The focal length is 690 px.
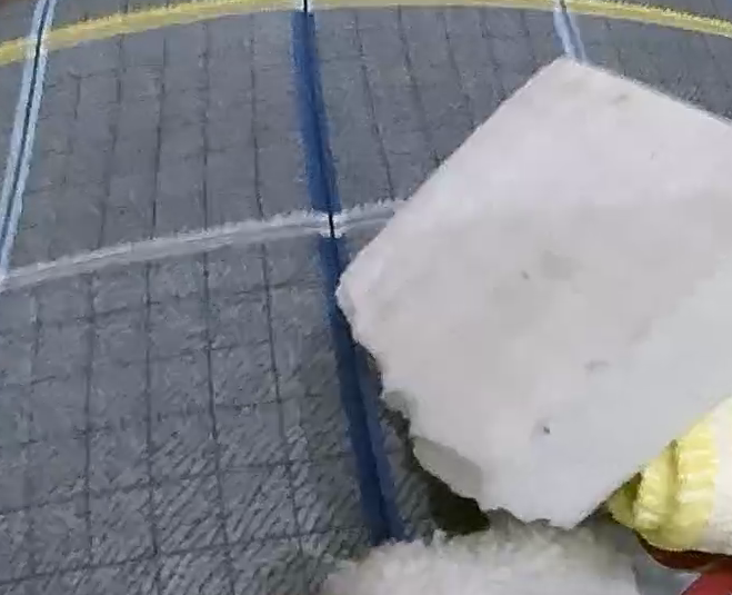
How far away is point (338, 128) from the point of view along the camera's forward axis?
8.61 inches

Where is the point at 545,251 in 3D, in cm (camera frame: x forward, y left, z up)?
(10.9, -2.9, 0.8)

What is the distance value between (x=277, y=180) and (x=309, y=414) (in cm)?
7.8

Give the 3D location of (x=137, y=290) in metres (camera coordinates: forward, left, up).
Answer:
(0.181, 0.063, 0.004)

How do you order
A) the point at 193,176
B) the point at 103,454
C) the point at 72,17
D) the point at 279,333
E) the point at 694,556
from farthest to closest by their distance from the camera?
the point at 72,17, the point at 193,176, the point at 279,333, the point at 103,454, the point at 694,556

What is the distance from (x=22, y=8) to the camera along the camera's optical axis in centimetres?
24.5

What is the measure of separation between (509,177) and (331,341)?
69 millimetres

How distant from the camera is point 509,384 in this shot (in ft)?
0.326

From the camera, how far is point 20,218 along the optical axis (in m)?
0.196

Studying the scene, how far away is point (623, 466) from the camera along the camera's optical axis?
9.7 cm

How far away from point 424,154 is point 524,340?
123 mm

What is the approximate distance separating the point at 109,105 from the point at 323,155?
3.20 inches

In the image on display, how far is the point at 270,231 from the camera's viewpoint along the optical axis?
193 millimetres

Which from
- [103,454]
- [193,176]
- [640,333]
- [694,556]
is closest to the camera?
[640,333]

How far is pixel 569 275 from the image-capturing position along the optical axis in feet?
0.341

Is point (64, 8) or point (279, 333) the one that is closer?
point (279, 333)

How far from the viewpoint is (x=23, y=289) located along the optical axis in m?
0.181

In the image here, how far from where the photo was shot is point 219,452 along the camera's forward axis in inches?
6.07

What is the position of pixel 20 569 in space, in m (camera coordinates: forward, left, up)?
(0.136, 0.084, -0.058)

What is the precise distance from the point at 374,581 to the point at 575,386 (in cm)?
4.7

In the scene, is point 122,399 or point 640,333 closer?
point 640,333

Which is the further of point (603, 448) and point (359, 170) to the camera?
point (359, 170)
